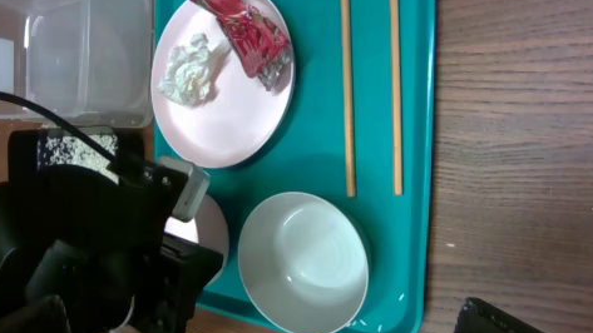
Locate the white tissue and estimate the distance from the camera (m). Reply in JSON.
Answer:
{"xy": [196, 65], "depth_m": 0.431}

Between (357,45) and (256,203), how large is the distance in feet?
0.583

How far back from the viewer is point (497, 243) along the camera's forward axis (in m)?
0.311

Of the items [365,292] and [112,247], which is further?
[365,292]

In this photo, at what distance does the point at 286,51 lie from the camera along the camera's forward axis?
35.8 cm

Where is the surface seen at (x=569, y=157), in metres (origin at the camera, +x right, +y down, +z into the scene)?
(0.183, -0.006, 0.289)

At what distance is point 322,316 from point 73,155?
423mm

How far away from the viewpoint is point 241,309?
0.416m

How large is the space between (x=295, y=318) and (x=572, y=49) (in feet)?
0.943

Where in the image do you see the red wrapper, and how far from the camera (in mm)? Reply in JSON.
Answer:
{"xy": [242, 23], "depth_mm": 370}

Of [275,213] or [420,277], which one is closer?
[420,277]

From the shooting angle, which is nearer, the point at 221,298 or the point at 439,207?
the point at 439,207

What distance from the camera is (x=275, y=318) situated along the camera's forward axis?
34.9 cm

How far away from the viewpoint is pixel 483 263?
0.316 metres

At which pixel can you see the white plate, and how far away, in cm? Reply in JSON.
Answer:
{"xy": [226, 71], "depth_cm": 41.9}

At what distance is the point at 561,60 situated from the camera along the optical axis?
29.0cm

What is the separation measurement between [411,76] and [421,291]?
0.168 m

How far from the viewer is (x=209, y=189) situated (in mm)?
440

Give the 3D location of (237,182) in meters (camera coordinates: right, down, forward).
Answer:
(-0.062, 0.016, 0.421)

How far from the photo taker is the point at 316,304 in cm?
36.4
